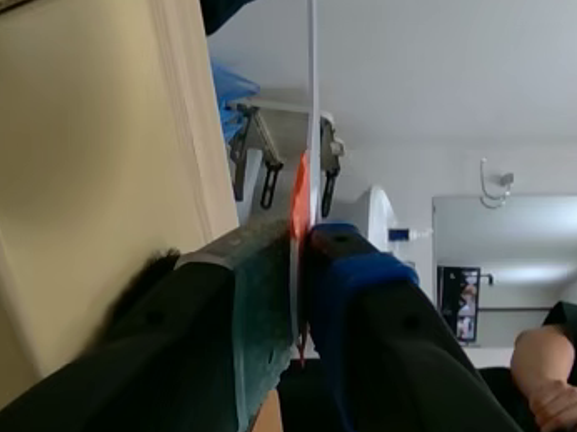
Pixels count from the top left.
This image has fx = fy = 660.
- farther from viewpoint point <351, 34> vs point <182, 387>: Point <351, 34>
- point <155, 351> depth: 8.3cm
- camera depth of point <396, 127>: 263.4cm
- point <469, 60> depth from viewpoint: 205.8cm
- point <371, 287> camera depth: 10.2cm
